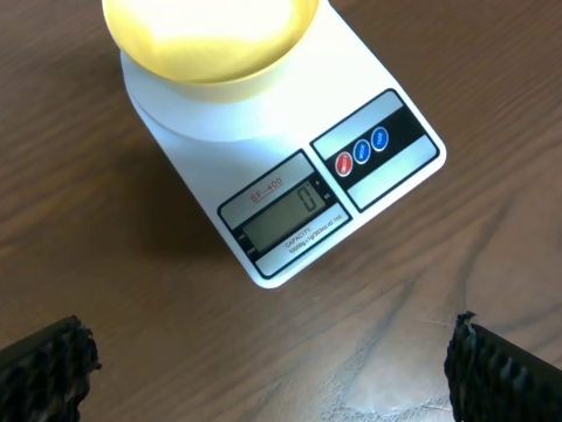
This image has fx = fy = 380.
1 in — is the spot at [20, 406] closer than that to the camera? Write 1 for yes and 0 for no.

0

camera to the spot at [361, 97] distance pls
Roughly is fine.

~10 in

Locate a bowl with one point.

[208, 34]

